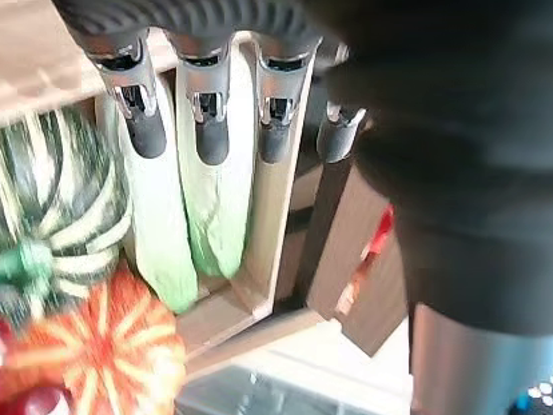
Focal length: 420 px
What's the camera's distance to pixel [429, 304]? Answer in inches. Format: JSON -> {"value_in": 2.4}
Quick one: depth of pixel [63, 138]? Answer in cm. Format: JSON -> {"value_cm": 24.2}
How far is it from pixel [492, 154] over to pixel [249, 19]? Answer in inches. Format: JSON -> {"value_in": 2.1}
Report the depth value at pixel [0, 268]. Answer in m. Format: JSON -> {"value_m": 0.229}
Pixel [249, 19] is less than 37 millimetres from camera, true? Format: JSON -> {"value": false}
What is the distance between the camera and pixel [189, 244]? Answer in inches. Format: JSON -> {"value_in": 15.5}
